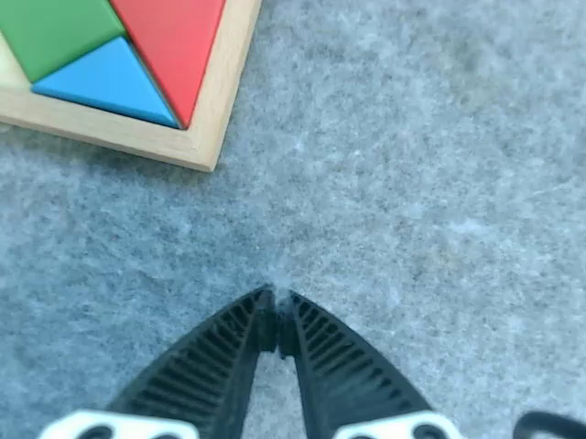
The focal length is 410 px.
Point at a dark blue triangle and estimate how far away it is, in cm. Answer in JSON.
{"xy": [108, 80], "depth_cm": 13.2}
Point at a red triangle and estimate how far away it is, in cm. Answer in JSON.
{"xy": [171, 32], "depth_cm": 13.5}
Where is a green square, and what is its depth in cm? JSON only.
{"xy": [48, 32], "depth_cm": 13.2}
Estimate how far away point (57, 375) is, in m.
0.129
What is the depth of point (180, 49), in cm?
13.5
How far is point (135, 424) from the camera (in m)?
0.074
